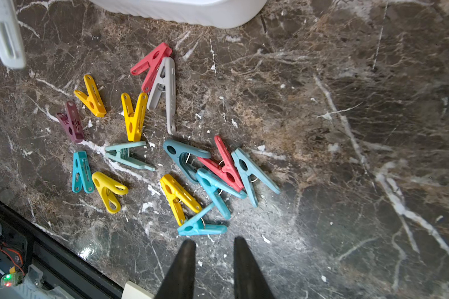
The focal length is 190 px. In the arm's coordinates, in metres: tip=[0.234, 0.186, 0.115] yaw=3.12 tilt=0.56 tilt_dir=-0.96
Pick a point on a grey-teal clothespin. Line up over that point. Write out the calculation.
Grey-teal clothespin: at (211, 182)
Going straight down, the gripper lands at: (249, 195)
Offset right in the picture ≈ -0.039 m
Offset up in the picture ≈ 0.009 m
Picture right, in the arm's axes = (cos(yaw), sin(yaw)) = (cos(3.12), sin(3.12)) = (-1.000, 0.022)
Picture up, in the arm's axes = (-sin(yaw), cos(yaw)) = (-0.022, -1.000)
Move = offset right × picture right + offset up × picture up = -0.039 × (-1.000, 0.022) + 0.009 × (-0.022, -1.000) = (0.039, -0.010) m
New position = tip + move = (0.234, 0.186) + (0.039, -0.010) = (0.273, 0.176) m
Distance to move = √(0.039² + (-0.010)²) = 0.040 m
Lined up before moving (within 0.02 m)? 0.040 ≥ 0.02, so no
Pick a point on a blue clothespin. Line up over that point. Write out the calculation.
Blue clothespin: at (247, 167)
Going straight down, the gripper lands at: (249, 195)
Offset right in the picture ≈ -0.004 m
Offset up in the picture ≈ 0.024 m
Picture right, in the arm's axes = (cos(yaw), sin(yaw)) = (cos(3.12), sin(3.12)) = (-1.000, 0.022)
Picture up, in the arm's axes = (-sin(yaw), cos(yaw)) = (-0.022, -1.000)
Move = offset right × picture right + offset up × picture up = -0.004 × (-1.000, 0.022) + 0.024 × (-0.022, -1.000) = (0.003, -0.024) m
New position = tip + move = (0.234, 0.186) + (0.003, -0.024) = (0.237, 0.162) m
Distance to move = √(0.003² + (-0.024)²) = 0.024 m
Lined up before moving (within 0.02 m)? 0.024 ≥ 0.02, so no
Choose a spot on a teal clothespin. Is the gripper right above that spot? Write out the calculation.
Teal clothespin: at (82, 180)
Going straight down, the gripper lands at: (249, 195)
Offset right in the picture ≈ -0.229 m
Offset up in the picture ≈ -0.006 m (measured in the arm's xy plane; from this camera angle, the point appears above the landing spot)
Picture right, in the arm's axes = (cos(yaw), sin(yaw)) = (cos(3.12), sin(3.12)) = (-1.000, 0.022)
Picture up, in the arm's axes = (-sin(yaw), cos(yaw)) = (-0.022, -1.000)
Move = offset right × picture right + offset up × picture up = -0.229 × (-1.000, 0.022) + (-0.006) × (-0.022, -1.000) = (0.229, 0.001) m
New position = tip + move = (0.234, 0.186) + (0.229, 0.001) = (0.463, 0.187) m
Distance to move = √(0.229² + 0.001²) = 0.229 m
Lined up (within 0.02 m)? 0.229 ≥ 0.02, so no
